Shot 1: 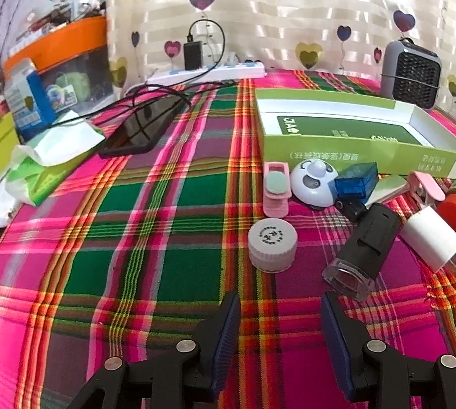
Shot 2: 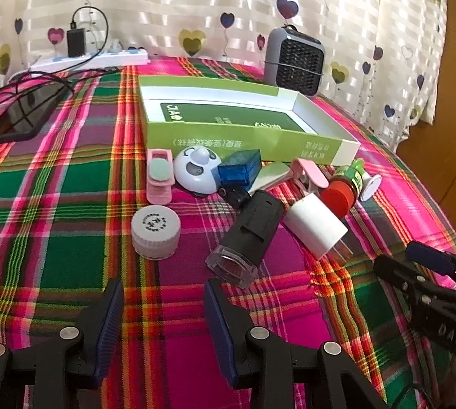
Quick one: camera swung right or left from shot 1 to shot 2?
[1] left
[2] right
[2]
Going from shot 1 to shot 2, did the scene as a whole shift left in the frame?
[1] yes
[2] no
[1]
